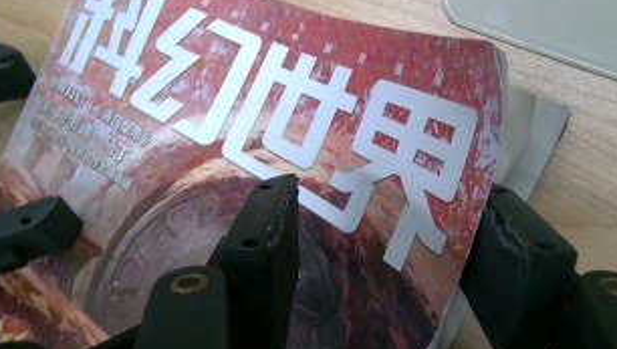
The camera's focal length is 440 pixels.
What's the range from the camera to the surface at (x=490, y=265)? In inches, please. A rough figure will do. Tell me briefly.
The surface at (x=490, y=265) appears at a camera distance of 3in.

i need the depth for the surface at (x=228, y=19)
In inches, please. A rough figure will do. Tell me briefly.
The camera is separated from the surface at (x=228, y=19) by 6in.

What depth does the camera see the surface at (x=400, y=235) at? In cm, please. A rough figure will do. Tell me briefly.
From where the picture was taken, the surface at (x=400, y=235) is about 9cm away.

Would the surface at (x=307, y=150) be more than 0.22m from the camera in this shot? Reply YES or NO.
NO.

